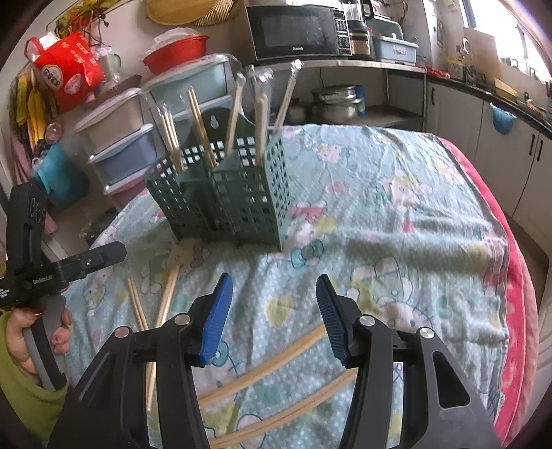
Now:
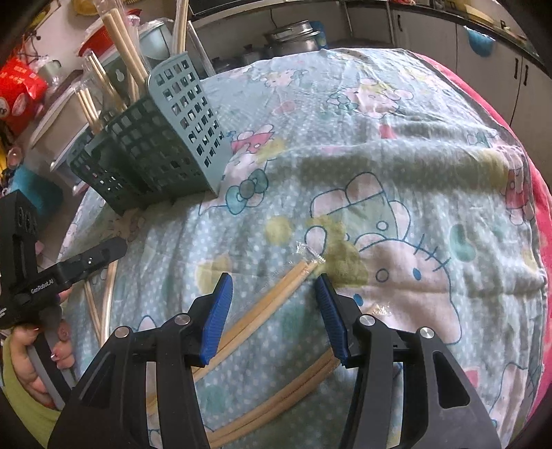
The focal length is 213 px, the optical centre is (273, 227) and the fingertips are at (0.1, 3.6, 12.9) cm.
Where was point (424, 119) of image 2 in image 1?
[436, 215]
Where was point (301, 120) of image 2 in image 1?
[348, 203]
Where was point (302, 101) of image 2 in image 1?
[349, 185]
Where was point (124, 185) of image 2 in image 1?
[198, 219]
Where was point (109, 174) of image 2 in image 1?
[187, 205]
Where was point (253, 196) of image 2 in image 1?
[311, 258]
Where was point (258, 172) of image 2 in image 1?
[317, 242]
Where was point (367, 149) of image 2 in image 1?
[393, 240]
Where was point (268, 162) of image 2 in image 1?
[325, 236]
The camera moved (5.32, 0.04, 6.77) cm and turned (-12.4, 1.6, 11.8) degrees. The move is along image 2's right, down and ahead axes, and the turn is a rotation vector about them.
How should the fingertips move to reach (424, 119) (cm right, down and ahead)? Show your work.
In image 1: (436, 215)
Lens distortion: too large to triangulate
Depth by eye ≈ 16.0 cm
Right of the camera ≈ 15.9 cm
Down from the camera ≈ -11.4 cm
Offset = (right, down, depth) − fingertips = (15.9, -11.4, 16.0) − (0.1, 3.6, 12.9) = (15.8, -15.0, 3.1) cm
If I closed now, would that point be between the fingertips? no
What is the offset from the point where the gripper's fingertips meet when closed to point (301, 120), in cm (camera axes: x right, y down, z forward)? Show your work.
In image 1: (348, 203)
Lens distortion: noticeable, but triangulation still works here
With the camera's turn undone = (348, 203) rotated by (12.4, -1.6, -11.8) degrees = (334, 140)
Disparity in x = 334 − 301 = 33 px
Pixels from centre = 334 − 273 = 61 px
Depth = (focal length × move right − pixels from centre × move ahead) ÷ disparity = (213 × 5.32 − 61 × 6.77) ÷ 33 = (1133.16 − 412.97) ÷ 33 = 720.19 ÷ 33 = 21.8 cm
Right of the camera ≈ 3.1 cm
Down from the camera ≈ -12.1 cm
Offset = (right, down, depth) − fingertips = (3.1, -12.1, 21.8) − (0.1, 3.6, 12.9) = (3.0, -15.7, 8.9) cm
If I closed now, would that point be between the fingertips? no
